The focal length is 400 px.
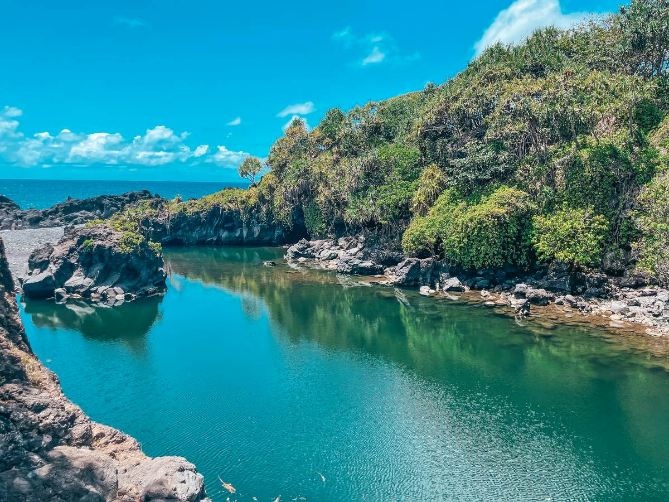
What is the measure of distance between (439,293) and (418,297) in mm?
2843

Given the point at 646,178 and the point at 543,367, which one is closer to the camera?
the point at 543,367

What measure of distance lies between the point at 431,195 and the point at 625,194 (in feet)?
69.9

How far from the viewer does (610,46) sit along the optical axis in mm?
50594

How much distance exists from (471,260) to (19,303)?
54970 millimetres

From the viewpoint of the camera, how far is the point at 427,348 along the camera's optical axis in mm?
34844

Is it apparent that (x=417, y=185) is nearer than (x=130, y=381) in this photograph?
No

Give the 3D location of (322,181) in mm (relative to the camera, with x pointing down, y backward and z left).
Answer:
(-12480, -71688, 2155)

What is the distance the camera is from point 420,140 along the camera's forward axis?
194 ft

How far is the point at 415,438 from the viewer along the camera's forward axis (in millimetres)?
21734

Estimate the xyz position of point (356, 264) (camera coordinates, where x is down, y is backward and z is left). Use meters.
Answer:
(2.00, -60.72, -3.35)

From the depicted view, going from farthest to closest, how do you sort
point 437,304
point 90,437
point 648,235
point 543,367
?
point 437,304
point 648,235
point 543,367
point 90,437

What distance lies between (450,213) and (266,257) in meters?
41.9

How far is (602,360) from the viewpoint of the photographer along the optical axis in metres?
30.0

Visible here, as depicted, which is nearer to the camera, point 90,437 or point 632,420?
point 90,437

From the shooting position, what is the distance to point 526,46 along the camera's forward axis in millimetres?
58625

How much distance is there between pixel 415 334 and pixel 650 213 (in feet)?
79.4

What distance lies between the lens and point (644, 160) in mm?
39156

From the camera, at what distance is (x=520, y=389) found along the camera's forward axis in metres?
26.9

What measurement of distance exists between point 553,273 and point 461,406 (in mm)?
26026

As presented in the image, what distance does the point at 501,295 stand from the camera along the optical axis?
45.1 metres

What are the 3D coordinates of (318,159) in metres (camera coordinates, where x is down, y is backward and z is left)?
(-17.23, -75.38, 3.00)

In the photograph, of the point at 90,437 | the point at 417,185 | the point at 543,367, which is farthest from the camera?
the point at 417,185
